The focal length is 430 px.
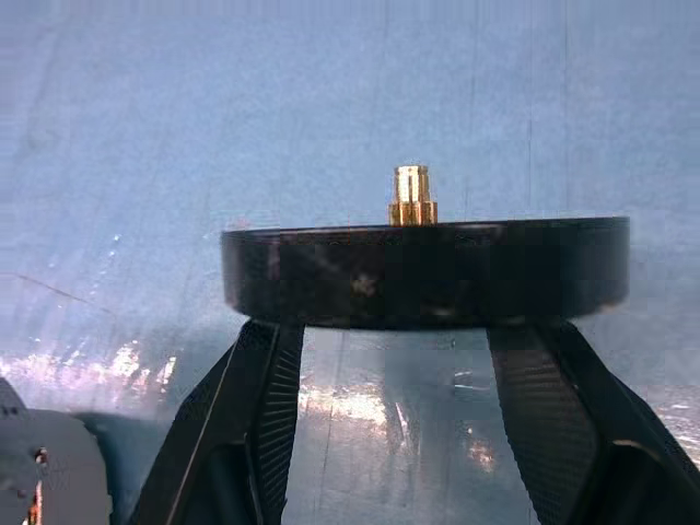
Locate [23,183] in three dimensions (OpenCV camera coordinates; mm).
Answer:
(-211, -53, 278)

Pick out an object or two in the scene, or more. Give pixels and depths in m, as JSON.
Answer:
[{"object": "spoked rotor", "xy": [424, 270], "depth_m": 0.059}]

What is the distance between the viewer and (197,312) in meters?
0.192

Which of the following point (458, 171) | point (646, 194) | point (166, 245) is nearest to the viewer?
point (646, 194)

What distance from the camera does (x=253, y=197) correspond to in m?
0.199

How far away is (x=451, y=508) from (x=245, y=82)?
21.4cm

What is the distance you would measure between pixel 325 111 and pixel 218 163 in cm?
6.1

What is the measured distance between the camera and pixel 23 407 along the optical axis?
15.4cm

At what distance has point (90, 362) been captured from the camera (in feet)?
0.692

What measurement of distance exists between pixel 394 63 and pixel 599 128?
0.299ft

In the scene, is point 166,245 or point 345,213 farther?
point 166,245

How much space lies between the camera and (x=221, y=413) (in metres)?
0.066

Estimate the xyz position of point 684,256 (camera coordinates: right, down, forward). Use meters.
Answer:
(0.102, -0.002, 0.129)

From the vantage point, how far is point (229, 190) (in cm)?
20.7

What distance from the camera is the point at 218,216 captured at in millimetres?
205

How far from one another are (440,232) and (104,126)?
0.273 metres

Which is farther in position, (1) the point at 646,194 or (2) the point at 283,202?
(2) the point at 283,202

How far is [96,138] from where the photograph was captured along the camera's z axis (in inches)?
10.33
